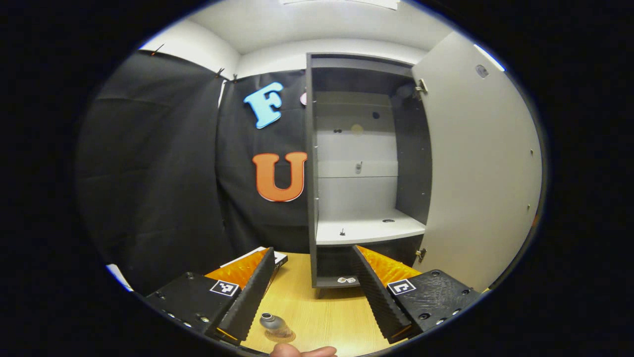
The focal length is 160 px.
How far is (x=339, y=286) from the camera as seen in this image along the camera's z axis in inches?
14.52

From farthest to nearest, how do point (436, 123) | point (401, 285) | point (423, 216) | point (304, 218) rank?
point (304, 218), point (423, 216), point (436, 123), point (401, 285)

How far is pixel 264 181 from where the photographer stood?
79.1 centimetres

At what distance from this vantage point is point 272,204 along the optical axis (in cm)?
78.5

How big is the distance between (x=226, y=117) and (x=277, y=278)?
3.326ft

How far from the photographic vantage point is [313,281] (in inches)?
14.49

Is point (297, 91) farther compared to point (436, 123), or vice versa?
point (297, 91)

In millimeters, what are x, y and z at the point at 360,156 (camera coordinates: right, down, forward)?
(179, -107, 600)

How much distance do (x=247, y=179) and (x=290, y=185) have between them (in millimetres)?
245

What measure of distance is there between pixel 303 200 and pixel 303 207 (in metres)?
0.042

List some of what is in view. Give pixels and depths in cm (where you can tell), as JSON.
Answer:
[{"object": "dark cabinet", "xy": [311, 168], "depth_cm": 33.3}, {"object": "wooden table", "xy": [322, 313]}, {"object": "round coaster", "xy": [280, 335]}]

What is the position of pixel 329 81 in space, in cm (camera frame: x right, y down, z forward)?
(5.2, -39.7, 45.9)

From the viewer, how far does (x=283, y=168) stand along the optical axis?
0.790 meters

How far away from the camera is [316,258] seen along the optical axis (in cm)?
36.3

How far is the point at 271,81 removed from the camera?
0.803 metres

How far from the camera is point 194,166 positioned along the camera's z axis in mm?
646

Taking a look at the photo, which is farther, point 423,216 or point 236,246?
point 236,246

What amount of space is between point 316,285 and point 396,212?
41.1 cm
